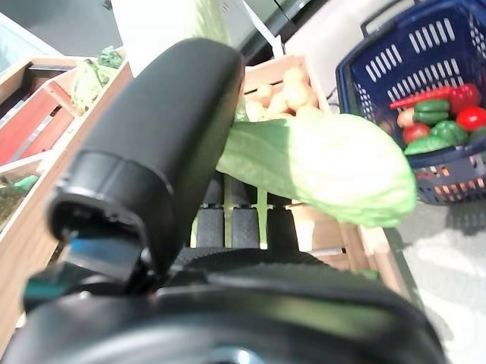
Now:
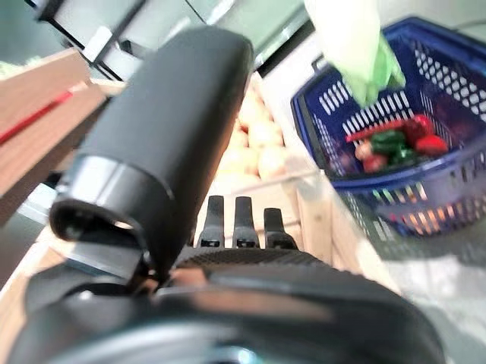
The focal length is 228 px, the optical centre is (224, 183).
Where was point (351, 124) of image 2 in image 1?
[396, 90]
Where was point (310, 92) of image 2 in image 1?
[356, 59]
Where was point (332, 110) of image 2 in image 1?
[378, 77]
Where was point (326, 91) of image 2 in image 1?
[374, 58]
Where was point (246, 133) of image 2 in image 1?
[294, 113]
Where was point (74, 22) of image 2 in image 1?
out of view
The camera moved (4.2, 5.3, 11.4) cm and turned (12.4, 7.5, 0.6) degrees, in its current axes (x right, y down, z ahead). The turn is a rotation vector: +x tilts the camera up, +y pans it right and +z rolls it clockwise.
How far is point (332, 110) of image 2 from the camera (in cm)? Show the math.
Match in image 1: (378, 77)
Lens distortion: small
Without the rotation = (378, 77) rotated by (-12.4, -7.5, -0.6) degrees = (329, 136)
Parallax in y = 136 - 110 = 26 px
Pixels from centre = 136 - 183 = -47 px
Depth = (focal length * move down - pixels from centre * move ahead) / parallax = (228 * 5.3 - (-47) * 11.4) / 26 = (1208.4 - (-535.8)) / 26 = 1744.2 / 26 = 67.1 cm
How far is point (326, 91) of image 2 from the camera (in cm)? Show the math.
Match in image 1: (374, 58)
Lens distortion: small
Without the rotation = (374, 58) rotated by (-12.4, -7.5, -0.6) degrees = (323, 121)
Parallax in y = 121 - 91 = 30 px
Pixels from centre = 121 - 183 = -62 px
Depth = (focal length * move down - pixels from centre * move ahead) / parallax = (228 * 5.3 - (-62) * 11.4) / 30 = (1208.4 - (-706.8)) / 30 = 1915.2 / 30 = 63.8 cm
